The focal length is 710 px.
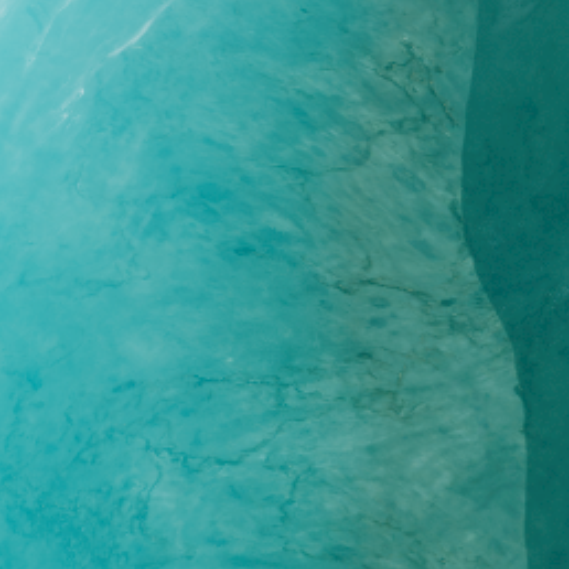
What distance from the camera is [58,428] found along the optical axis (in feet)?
31.0

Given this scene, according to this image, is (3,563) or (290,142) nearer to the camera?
(3,563)

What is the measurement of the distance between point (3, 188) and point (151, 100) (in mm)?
2386

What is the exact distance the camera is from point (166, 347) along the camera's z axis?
9.56 meters

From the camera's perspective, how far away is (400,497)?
8.82 m

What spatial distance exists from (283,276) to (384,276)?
64.5 inches

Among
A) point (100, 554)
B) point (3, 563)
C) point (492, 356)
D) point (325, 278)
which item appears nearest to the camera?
point (100, 554)

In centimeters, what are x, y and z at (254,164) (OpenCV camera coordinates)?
(-31, -165, 1139)

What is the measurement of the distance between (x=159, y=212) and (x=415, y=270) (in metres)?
3.80

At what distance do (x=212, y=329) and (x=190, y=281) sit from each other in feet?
2.52

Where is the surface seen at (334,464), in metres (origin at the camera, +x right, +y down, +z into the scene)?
(0.61, 2.24, 8.69)

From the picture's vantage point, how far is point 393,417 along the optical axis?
9.27 metres

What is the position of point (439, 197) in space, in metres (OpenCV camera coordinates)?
(2.69, -1.44, 12.34)

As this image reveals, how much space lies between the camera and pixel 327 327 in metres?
10.3

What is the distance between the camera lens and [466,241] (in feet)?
39.2

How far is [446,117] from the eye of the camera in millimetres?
12697

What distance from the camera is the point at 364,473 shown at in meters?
8.77

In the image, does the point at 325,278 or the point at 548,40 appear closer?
the point at 325,278

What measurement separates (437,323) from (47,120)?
6.24 metres

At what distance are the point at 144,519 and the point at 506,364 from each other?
17.2 feet

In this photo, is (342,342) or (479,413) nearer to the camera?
(479,413)

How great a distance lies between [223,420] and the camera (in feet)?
29.2

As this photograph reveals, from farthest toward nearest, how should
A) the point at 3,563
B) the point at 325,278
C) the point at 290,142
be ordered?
the point at 290,142 > the point at 325,278 > the point at 3,563
